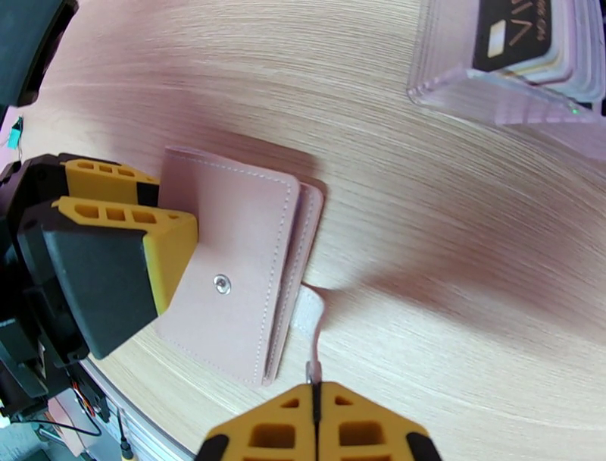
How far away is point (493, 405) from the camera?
11.2 cm

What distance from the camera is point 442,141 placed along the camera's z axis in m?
0.102

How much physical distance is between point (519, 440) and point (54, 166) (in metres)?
0.261

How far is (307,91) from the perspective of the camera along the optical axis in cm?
11.7

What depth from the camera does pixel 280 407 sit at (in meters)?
0.074

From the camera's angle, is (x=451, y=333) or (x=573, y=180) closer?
(x=573, y=180)

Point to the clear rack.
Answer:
(484, 91)

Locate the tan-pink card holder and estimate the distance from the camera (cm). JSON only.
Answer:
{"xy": [235, 265], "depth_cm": 13.3}

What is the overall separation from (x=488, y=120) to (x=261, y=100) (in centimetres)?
9.1

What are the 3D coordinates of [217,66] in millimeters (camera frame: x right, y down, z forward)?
(-45, -81, 129)

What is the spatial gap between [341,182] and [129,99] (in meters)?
0.144

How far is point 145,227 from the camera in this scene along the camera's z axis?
0.099 metres

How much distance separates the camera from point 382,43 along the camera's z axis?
0.101 meters

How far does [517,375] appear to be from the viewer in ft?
0.347

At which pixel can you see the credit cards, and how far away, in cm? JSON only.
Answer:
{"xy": [514, 33], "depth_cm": 5.0}

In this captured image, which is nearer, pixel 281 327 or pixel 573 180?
pixel 573 180

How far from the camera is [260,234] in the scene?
4.93 inches

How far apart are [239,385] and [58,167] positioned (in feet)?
0.496

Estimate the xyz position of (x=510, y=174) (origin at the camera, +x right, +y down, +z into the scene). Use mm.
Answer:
(70, -22, 95)

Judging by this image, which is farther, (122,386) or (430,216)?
(122,386)
